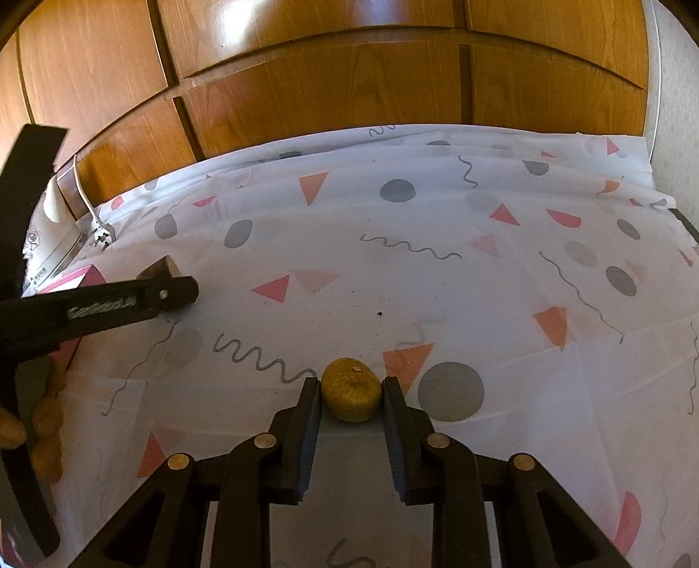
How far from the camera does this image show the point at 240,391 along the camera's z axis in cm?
12.8

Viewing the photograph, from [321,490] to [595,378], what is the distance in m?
0.14

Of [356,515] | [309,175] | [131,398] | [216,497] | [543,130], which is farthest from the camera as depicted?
[543,130]

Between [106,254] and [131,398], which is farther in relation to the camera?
[106,254]

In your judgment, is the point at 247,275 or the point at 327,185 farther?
the point at 327,185

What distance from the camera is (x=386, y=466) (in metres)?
0.10

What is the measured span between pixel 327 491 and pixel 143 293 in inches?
5.59

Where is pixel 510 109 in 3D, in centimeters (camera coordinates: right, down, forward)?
(21.8, -24.5, 29.9)

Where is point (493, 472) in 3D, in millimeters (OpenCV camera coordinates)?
(41, 53, 62)

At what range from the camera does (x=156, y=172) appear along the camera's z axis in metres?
0.37

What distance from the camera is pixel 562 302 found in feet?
0.45

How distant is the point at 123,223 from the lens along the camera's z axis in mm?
338

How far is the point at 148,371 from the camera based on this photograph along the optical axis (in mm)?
141

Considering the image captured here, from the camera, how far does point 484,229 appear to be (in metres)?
0.19

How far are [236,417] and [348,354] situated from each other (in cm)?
6.3

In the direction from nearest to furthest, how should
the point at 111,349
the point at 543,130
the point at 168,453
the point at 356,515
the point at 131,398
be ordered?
the point at 356,515
the point at 168,453
the point at 131,398
the point at 111,349
the point at 543,130

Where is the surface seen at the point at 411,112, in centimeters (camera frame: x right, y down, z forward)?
(7.9, -22.6, 32.4)

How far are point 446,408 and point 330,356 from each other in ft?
0.20

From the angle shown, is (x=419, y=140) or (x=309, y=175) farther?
(x=419, y=140)

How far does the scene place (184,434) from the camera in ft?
0.36

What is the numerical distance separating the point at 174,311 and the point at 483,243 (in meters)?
0.22

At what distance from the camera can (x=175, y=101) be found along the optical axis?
297mm

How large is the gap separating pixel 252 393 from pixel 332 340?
1.90 inches
